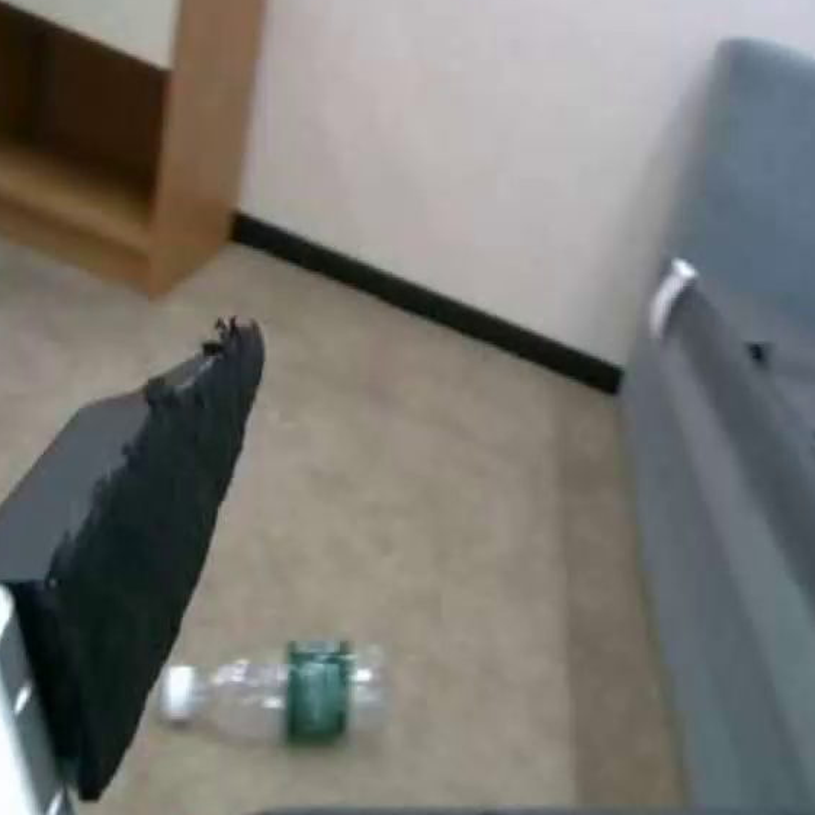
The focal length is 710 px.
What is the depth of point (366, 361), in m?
1.21
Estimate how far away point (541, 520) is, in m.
1.01
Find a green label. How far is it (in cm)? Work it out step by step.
Position in the image: (320, 667)
Edge pixels: (288, 692), (349, 693)
Span in the image = sqrt((349 - 288)^2 + (693 - 692)^2) = 61 px
Real span ≈ 5.0 cm
Distance from the camera = focal length * real span / span in the image = 710 * 5.0 / 61 = 58.2 cm
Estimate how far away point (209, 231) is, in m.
1.27
